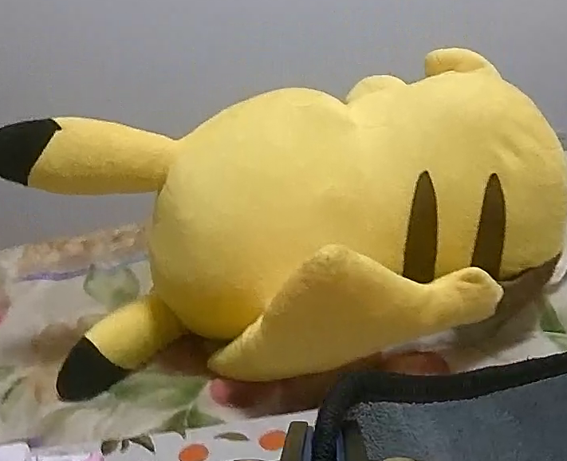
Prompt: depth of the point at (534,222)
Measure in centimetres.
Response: roughly 47.3 cm

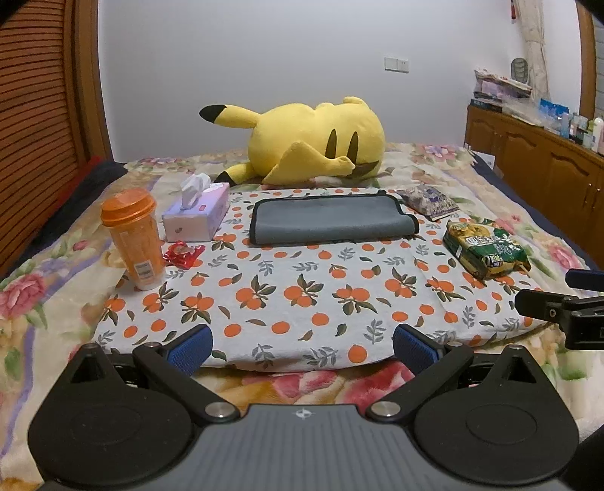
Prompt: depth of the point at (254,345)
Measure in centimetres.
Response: roughly 29.5 cm

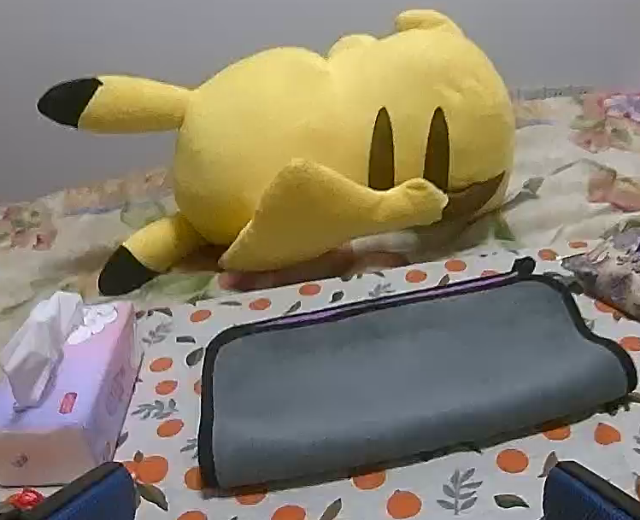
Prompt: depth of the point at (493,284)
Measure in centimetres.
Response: roughly 54.7 cm

